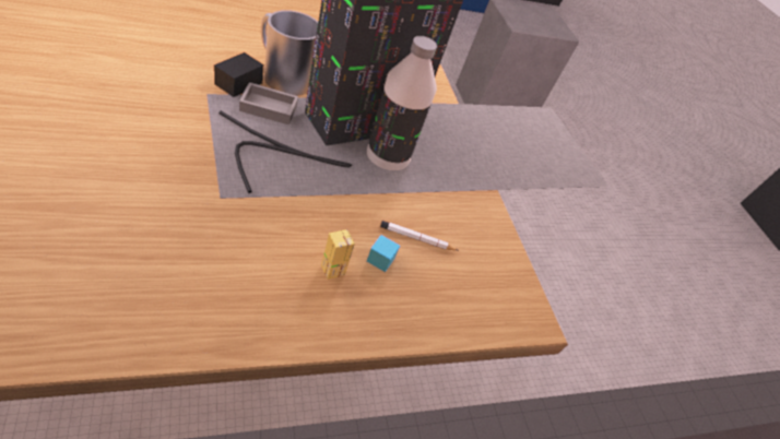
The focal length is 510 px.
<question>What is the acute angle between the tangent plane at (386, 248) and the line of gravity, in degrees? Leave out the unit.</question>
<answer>89</answer>
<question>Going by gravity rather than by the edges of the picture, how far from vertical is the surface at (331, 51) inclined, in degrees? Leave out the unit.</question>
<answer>0</answer>
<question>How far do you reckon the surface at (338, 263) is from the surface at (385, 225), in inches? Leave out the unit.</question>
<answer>4</answer>
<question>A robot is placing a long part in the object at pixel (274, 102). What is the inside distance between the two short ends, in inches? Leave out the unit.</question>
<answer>3</answer>
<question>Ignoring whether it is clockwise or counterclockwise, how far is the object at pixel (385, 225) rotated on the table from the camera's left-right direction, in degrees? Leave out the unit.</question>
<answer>13</answer>
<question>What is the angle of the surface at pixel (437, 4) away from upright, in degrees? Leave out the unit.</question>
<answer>0</answer>
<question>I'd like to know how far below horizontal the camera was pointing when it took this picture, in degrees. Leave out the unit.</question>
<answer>45</answer>
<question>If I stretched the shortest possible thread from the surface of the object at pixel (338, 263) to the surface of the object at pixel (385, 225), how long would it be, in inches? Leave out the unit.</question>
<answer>3</answer>
